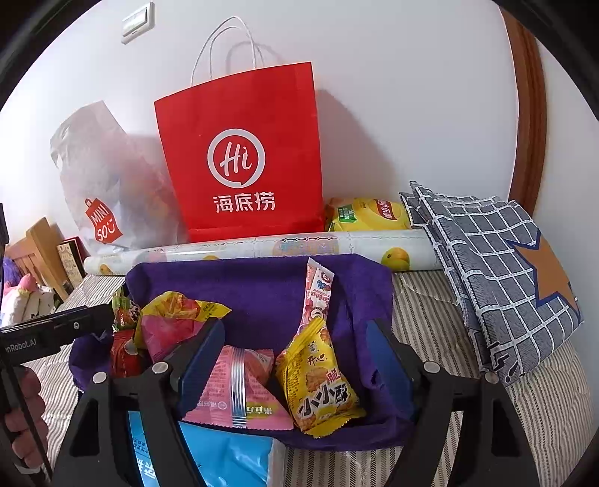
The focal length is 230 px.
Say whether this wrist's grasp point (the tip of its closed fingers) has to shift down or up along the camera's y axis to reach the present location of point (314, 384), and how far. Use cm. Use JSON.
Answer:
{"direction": "down", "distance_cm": 4.5}

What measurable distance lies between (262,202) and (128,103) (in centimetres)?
39.0

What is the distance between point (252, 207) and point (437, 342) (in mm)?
294

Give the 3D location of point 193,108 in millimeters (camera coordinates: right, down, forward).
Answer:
(-136, -203, 236)

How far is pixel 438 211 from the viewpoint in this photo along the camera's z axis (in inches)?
9.92

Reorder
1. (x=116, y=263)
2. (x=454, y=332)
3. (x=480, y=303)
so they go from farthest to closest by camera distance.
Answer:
1. (x=116, y=263)
2. (x=454, y=332)
3. (x=480, y=303)

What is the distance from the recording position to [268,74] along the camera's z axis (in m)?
0.204

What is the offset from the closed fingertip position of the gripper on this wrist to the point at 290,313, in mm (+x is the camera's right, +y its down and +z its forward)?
(-7, 22, 120)

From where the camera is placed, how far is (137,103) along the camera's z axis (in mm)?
302

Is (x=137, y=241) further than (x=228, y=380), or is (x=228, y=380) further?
(x=137, y=241)

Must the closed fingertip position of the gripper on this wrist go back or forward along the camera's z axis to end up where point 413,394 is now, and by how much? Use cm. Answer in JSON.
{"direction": "back", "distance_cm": 6.7}

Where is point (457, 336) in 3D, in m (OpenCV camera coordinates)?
(0.180, 0.085, 0.200)

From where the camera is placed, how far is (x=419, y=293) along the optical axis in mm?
263

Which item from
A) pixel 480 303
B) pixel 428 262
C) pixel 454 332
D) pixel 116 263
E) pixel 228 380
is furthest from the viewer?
pixel 116 263

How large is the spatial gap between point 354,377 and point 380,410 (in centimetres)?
4.9

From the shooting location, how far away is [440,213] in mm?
249

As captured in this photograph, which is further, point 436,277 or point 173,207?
point 173,207

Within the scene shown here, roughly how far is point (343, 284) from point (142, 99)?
50.4 centimetres

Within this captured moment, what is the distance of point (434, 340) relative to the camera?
0.203 meters

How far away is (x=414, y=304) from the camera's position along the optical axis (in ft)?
0.821

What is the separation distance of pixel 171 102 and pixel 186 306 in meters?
0.272

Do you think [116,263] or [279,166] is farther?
[116,263]

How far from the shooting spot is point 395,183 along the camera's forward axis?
0.385m

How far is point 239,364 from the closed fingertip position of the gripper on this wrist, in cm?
5.6

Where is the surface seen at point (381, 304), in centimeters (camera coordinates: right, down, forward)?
(8.9, 4.6, 22.5)

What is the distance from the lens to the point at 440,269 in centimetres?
29.1

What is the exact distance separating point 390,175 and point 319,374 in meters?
0.368
